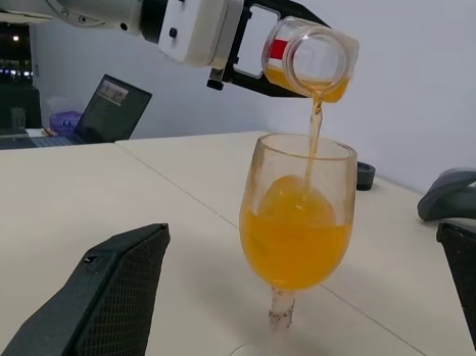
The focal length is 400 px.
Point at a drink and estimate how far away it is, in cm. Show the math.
Location: (294, 243)
Edges: (260, 203), (329, 275)
Size in the image = √((329 - 260)² + (275 - 203)²) = 100 px
Actual size ≈ 5.7 cm
Distance from the camera = focal length × actual size / size in the image = 400 × 5.7 / 100 = 22.8 cm
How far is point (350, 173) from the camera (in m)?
0.216
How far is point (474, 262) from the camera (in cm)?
8.6
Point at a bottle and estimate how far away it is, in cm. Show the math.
Location: (307, 57)
Edges: (297, 91), (320, 25)
Size in the image = √((320 - 297)² + (91 - 25)²) = 70 px
Actual size ≈ 4.0 cm
Distance from the camera = focal length × actual size / size in the image = 400 × 4.0 / 70 = 22.9 cm
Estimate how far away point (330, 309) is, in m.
0.371
